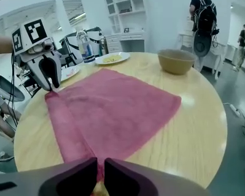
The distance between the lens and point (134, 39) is 2136 millimeters.
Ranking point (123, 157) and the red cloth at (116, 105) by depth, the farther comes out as the red cloth at (116, 105).
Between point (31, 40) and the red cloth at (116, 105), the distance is 248 millimeters.
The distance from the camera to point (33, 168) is 81 millimeters.
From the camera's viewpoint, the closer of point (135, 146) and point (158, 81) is point (135, 146).
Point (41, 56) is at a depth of 188 millimeters.
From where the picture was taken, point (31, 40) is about 134 millimeters away.
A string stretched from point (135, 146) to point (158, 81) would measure 174 millimeters.
